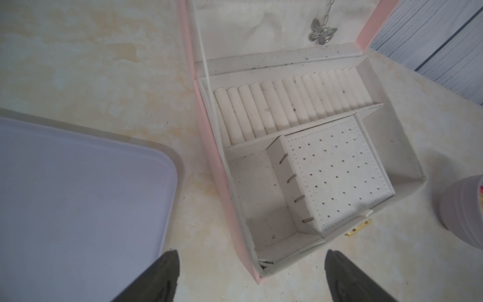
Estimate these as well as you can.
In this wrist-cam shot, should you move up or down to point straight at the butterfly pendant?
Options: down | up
up

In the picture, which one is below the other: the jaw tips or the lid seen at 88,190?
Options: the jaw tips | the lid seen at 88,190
the jaw tips

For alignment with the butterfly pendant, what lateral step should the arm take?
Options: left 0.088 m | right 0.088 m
right 0.088 m

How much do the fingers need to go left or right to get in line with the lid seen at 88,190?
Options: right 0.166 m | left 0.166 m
left 0.166 m

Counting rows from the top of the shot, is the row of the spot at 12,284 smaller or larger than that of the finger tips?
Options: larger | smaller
larger

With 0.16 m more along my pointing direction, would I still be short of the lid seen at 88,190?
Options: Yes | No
No

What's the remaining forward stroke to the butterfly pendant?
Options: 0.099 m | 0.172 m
0.172 m

